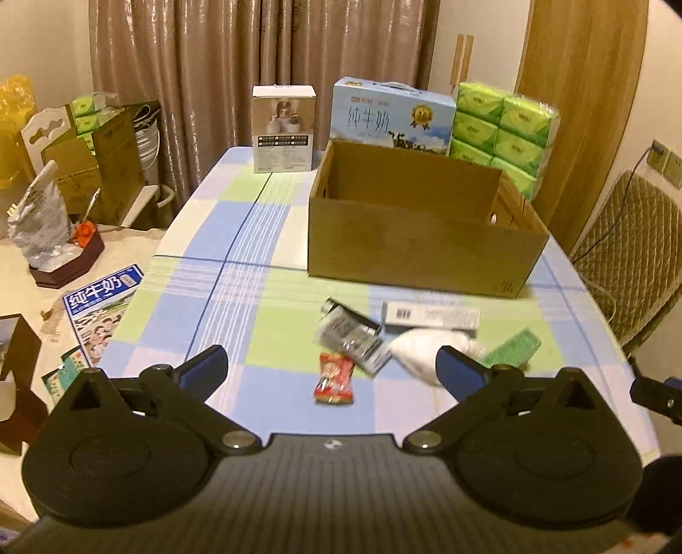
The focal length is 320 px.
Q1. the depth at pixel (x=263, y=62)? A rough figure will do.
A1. 49 inches

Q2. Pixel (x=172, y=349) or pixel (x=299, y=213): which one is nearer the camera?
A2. pixel (x=172, y=349)

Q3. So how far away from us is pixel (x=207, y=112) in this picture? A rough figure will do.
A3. 57 inches

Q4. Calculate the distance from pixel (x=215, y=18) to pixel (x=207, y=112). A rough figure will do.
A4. 21 inches

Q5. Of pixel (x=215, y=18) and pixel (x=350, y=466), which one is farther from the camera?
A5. pixel (x=215, y=18)

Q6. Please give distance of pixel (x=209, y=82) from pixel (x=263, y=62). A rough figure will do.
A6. 12 inches

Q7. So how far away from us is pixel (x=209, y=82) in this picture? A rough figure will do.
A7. 52 inches

